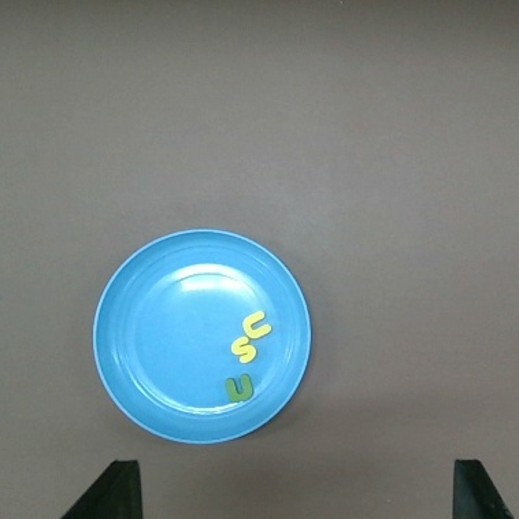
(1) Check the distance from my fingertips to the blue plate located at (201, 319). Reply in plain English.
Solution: Looks like 36.4 centimeters.
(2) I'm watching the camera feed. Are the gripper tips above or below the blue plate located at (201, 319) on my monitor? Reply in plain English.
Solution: In the frame, the gripper tips are below the blue plate located at (201, 319).
